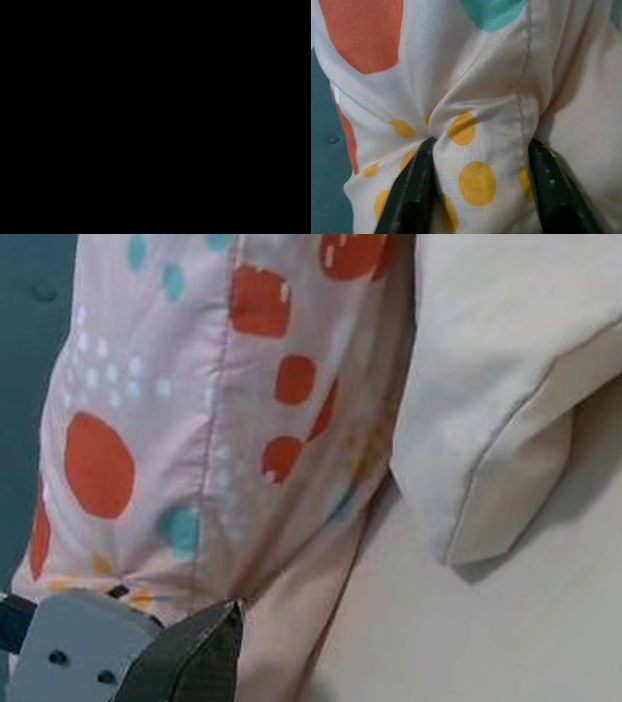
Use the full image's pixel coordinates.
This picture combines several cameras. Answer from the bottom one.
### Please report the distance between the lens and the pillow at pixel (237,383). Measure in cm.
It's 29.2 cm away.

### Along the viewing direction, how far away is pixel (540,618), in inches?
Looks like 9.7 in.

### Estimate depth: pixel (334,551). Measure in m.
Around 0.337 m.

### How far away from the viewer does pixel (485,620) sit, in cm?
I'd estimate 27.2 cm.

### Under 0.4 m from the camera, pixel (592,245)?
Yes

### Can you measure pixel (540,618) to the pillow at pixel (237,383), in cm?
approx 14.8 cm

